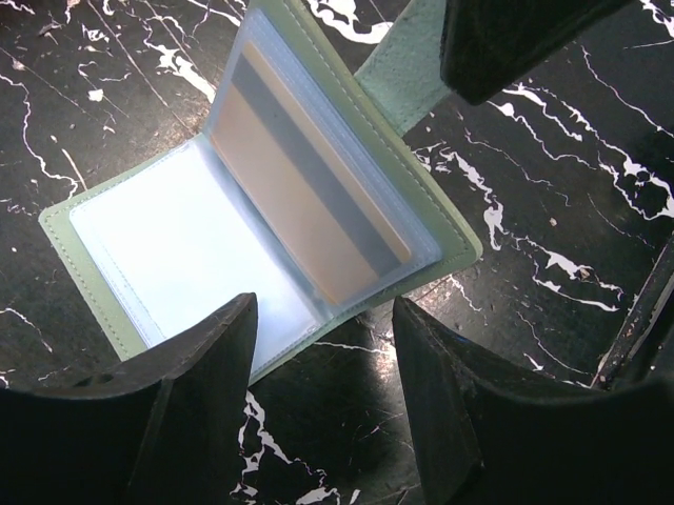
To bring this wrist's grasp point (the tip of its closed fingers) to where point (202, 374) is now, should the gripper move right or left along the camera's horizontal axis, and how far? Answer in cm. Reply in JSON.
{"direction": "left", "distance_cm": 2.4}

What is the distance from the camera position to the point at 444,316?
182mm

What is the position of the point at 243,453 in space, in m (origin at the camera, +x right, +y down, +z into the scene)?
(-0.034, 0.079, 0.164)

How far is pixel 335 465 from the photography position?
0.17m

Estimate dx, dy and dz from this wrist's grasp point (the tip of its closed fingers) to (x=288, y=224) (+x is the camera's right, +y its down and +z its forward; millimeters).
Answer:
(-14, -30, 11)

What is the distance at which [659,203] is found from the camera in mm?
204

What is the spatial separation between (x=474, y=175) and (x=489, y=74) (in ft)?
0.37

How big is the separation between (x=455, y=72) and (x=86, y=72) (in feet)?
0.56

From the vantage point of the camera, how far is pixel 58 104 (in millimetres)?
180

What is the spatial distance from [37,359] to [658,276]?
0.28 metres

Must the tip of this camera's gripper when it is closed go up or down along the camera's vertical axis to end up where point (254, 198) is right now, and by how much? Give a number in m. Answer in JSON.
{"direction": "up", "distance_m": 0.042}

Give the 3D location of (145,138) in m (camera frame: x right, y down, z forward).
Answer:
(-0.081, -0.052, 0.182)

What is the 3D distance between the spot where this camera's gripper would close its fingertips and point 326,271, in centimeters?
1.4

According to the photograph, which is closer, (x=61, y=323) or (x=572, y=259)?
(x=61, y=323)

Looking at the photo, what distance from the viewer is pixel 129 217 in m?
0.17

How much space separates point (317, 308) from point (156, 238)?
0.244 ft

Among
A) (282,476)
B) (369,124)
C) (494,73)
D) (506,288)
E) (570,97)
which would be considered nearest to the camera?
(494,73)

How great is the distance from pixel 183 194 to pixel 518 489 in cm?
16.1

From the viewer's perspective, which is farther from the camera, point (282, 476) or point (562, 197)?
point (562, 197)

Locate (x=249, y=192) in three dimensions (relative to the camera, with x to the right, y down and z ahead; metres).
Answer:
(-0.033, -0.026, 0.169)

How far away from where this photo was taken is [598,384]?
0.606 ft

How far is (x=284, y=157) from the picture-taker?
143mm

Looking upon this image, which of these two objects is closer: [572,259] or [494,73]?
[494,73]

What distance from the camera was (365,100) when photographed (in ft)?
0.38

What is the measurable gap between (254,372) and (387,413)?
0.190 ft

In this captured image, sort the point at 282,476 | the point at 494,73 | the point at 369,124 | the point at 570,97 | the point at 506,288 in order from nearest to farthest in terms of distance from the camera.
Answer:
the point at 494,73, the point at 369,124, the point at 282,476, the point at 506,288, the point at 570,97

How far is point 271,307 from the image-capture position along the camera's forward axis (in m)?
0.17
